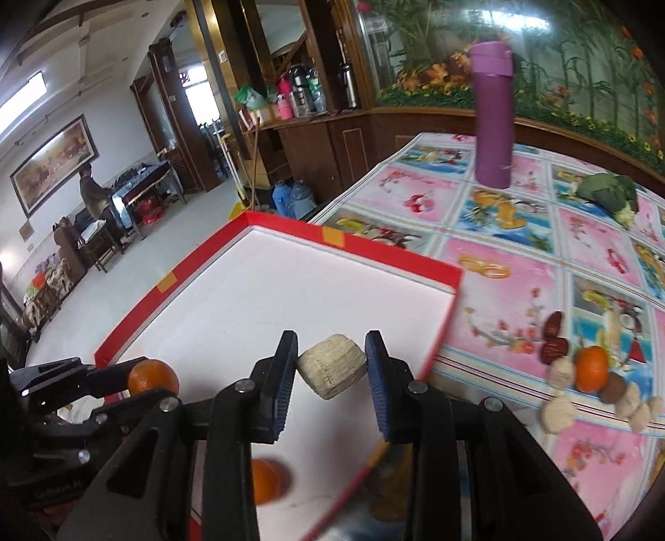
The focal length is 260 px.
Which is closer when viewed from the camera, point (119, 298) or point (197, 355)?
point (197, 355)

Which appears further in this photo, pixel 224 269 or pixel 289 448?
pixel 224 269

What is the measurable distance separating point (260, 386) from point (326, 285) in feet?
0.50

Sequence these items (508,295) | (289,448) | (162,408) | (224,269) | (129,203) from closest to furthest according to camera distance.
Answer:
(162,408) → (289,448) → (508,295) → (224,269) → (129,203)

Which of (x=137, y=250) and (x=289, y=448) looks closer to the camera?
(x=289, y=448)

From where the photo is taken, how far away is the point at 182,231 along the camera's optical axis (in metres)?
2.46

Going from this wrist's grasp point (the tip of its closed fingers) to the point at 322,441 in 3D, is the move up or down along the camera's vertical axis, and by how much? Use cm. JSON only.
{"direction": "down", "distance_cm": 6.7}

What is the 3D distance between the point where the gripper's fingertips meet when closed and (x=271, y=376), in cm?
5.0

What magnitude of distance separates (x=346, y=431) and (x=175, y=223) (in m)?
3.28

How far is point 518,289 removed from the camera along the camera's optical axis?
18.4 cm

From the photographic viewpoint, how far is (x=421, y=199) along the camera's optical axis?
324 mm

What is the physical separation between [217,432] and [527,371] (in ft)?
0.62

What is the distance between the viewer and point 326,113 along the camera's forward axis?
1324 millimetres

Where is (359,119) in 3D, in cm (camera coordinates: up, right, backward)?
(85.7, 16.9, -122.6)

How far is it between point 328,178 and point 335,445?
1.55 meters

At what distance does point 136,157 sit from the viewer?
319.4 centimetres

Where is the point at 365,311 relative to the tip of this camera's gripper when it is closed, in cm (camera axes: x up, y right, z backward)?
(0.7, 2.8, -7.1)

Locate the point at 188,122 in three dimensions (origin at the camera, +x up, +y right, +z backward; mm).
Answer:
(2086, -1935, -2668)

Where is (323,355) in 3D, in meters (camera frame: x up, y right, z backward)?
(-0.035, -0.002, -0.107)

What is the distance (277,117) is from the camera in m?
1.58

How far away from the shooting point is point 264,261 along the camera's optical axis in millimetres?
270

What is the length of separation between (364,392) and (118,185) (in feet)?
13.23

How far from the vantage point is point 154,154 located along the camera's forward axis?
344.4cm

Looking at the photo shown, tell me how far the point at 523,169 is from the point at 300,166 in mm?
1467

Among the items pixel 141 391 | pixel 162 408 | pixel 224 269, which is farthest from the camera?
pixel 224 269

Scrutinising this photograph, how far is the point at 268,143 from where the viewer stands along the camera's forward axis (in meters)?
1.85

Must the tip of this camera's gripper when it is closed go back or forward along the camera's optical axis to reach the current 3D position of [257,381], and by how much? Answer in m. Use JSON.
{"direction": "back", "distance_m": 0.046}
